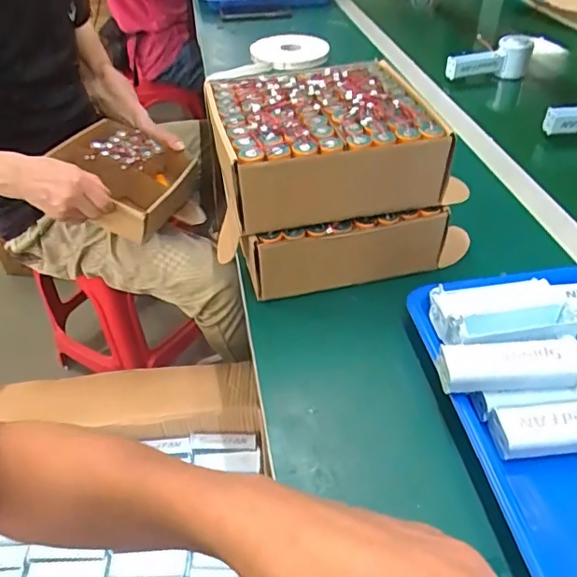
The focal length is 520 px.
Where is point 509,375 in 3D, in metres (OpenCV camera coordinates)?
(0.161, 0.064, 0.380)

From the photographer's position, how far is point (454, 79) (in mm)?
879

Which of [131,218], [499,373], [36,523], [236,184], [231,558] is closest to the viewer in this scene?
[231,558]

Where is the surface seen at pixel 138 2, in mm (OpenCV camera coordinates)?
(-394, -752, 1370)

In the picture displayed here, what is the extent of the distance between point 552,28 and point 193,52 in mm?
963

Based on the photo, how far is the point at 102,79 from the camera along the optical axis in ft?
3.50

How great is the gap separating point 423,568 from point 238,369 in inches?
28.90

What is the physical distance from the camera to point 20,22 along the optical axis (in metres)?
0.79

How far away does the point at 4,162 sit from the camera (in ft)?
2.43

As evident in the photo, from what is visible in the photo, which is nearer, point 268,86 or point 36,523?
point 36,523

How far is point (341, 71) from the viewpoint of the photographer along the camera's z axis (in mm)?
522

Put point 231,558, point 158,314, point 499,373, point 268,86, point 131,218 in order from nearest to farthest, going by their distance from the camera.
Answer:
point 231,558 → point 499,373 → point 268,86 → point 131,218 → point 158,314

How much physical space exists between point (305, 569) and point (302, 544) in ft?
0.03

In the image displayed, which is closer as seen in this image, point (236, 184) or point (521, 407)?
point (521, 407)

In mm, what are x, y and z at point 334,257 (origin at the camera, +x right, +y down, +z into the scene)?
(44, -30, 495)

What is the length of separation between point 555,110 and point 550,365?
1.541 ft

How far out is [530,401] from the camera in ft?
1.28

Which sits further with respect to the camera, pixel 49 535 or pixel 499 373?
pixel 499 373

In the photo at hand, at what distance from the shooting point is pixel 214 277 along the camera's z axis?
896mm

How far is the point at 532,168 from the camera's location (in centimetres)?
77.2

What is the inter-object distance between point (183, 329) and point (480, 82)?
83.6cm

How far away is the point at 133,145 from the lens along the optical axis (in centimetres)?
91.6

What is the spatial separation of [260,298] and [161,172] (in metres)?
0.50
